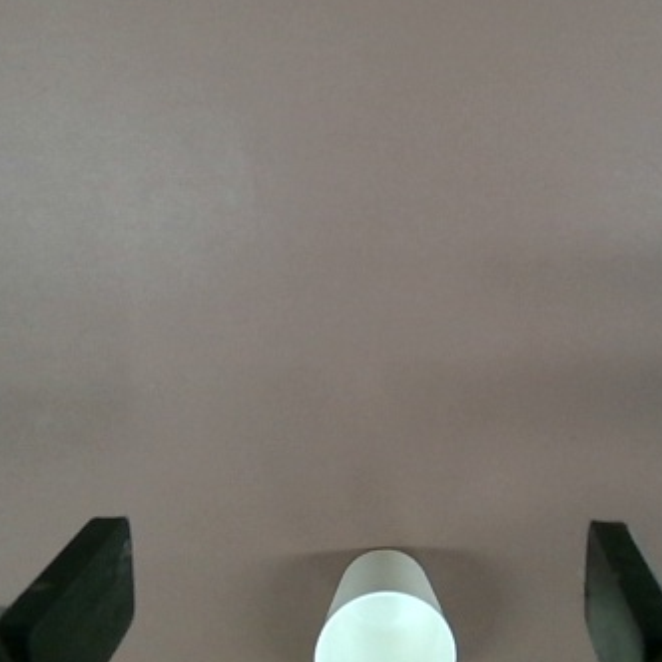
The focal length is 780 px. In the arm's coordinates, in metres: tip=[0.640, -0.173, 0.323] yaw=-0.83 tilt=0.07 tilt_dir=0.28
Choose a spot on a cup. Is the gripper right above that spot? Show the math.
Cup: pixel (385, 661)
Going straight down, the gripper lands at: (375, 356)
Gap right in the image ≈ 0.003 m
Gap up in the image ≈ -0.161 m
Image right, in the arm's axes = (cos(yaw), sin(yaw)) = (cos(-0.83), sin(-0.83)) = (0.675, -0.738)
Image up, in the arm's axes = (-sin(yaw), cos(yaw)) = (0.738, 0.675)
Move = gap right × image right + gap up × image up = 0.003 × (0.675, -0.738) + (-0.161) × (0.738, 0.675) = (-0.117, -0.111) m
Goal = tip + move = (0.640, -0.173) + (-0.117, -0.111) = (0.523, -0.284) m
Distance to move = √((-0.117)² + (-0.111)²) = 0.161 m
Lined up (within 0.02 m)? 0.161 ≥ 0.02, so no
